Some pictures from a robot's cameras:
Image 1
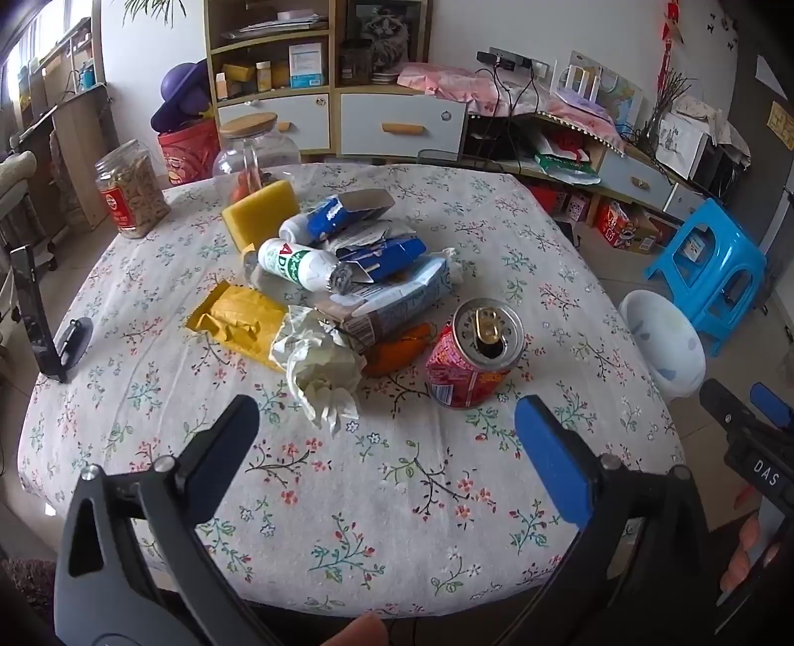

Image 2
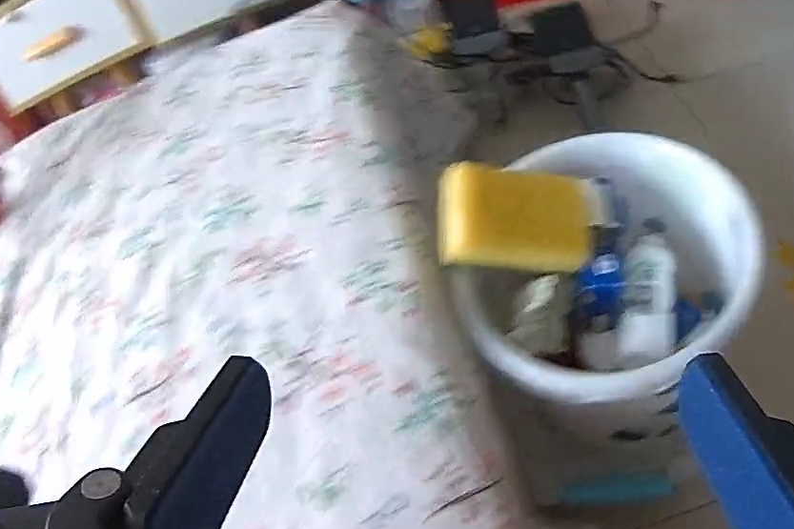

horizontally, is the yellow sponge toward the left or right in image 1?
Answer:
Left
